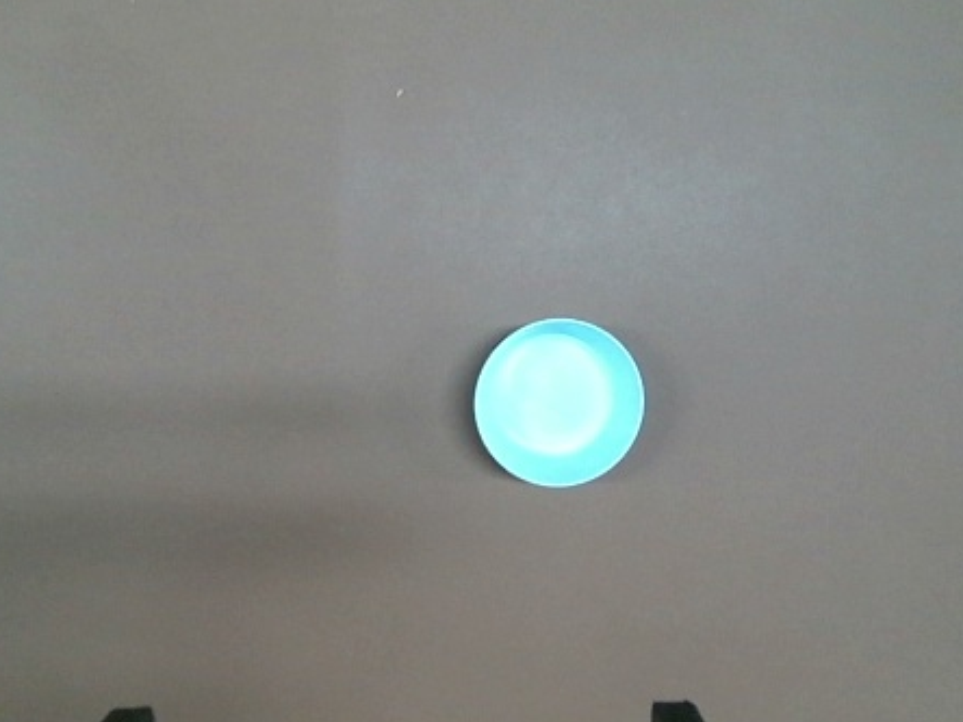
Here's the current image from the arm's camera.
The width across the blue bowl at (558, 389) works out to 12.1 cm.
